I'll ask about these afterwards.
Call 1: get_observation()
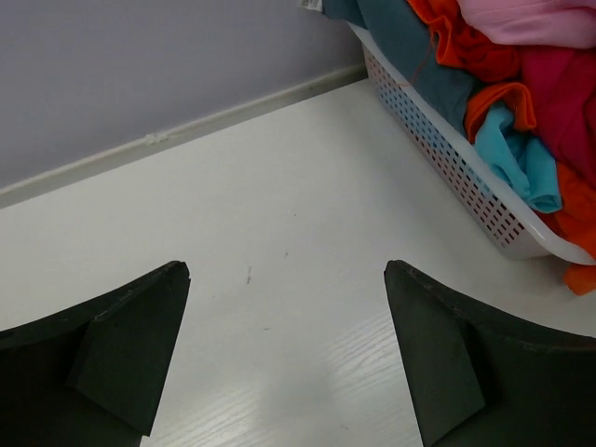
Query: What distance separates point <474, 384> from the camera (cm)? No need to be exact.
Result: Roughly 8 centimetres
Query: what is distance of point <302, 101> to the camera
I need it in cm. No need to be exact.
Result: Roughly 46 centimetres
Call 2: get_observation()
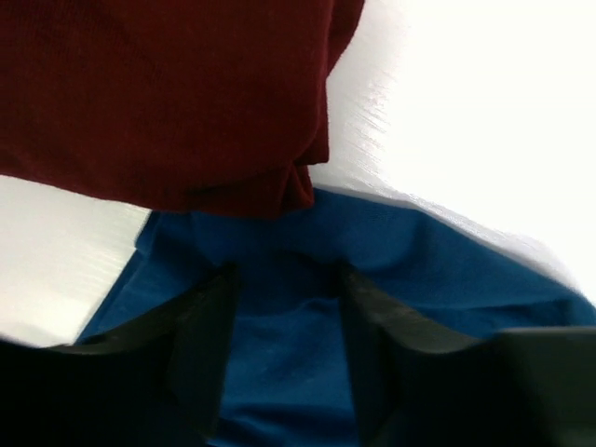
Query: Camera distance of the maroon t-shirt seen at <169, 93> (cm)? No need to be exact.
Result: Roughly 8 centimetres
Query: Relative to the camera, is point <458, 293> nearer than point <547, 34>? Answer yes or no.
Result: No
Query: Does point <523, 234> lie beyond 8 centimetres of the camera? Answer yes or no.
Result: Yes
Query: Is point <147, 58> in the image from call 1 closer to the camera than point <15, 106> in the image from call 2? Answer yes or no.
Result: No
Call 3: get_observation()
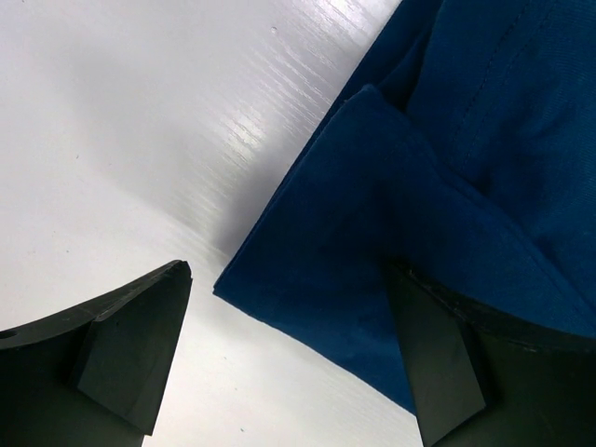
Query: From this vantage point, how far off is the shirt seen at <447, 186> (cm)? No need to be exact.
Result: Roughly 13 centimetres
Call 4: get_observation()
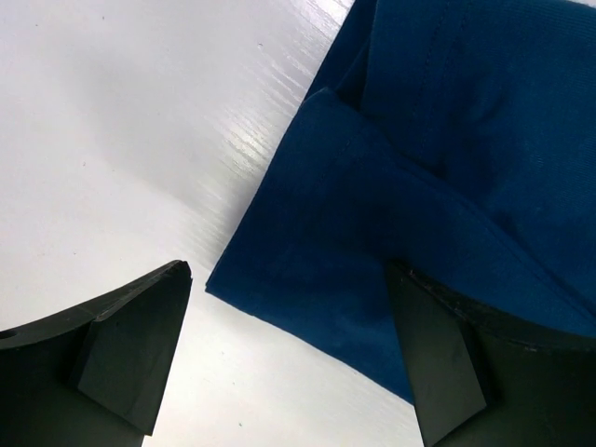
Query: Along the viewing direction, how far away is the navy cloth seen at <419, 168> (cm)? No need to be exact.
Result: Roughly 13 centimetres
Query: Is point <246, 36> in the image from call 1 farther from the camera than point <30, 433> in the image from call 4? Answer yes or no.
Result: Yes
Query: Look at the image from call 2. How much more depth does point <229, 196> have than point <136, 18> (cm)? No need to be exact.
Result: Roughly 2 centimetres
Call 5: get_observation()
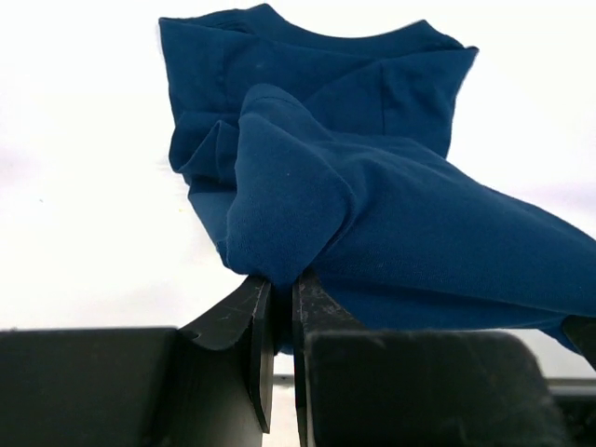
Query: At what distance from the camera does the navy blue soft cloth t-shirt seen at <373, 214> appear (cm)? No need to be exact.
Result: Roughly 14 centimetres
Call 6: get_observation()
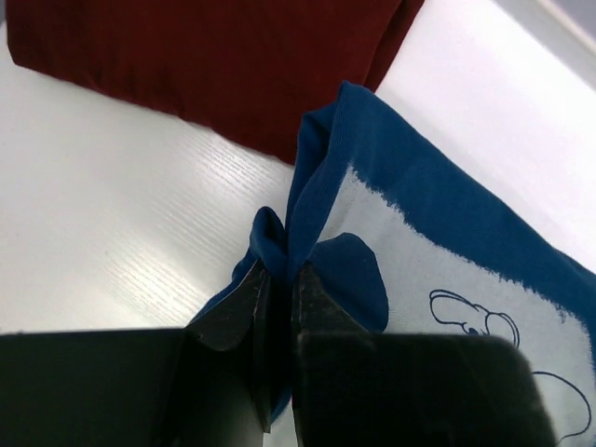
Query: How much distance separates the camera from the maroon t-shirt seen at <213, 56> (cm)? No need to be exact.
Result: Roughly 25 centimetres
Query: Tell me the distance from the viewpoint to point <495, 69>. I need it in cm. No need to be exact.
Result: Roughly 29 centimetres
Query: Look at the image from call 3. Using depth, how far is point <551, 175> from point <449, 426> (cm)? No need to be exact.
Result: Roughly 9 centimetres
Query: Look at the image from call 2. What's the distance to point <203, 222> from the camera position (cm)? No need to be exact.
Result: Roughly 14 centimetres
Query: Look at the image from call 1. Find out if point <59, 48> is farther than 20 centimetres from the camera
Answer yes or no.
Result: Yes
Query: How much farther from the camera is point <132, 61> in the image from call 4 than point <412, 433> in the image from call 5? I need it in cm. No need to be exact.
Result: 12 centimetres
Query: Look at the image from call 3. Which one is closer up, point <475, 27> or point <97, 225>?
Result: Point <475, 27>
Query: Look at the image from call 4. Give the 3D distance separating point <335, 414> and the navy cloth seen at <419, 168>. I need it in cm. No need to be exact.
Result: Roughly 15 centimetres
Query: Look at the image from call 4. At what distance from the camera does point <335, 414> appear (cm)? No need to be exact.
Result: Roughly 21 centimetres
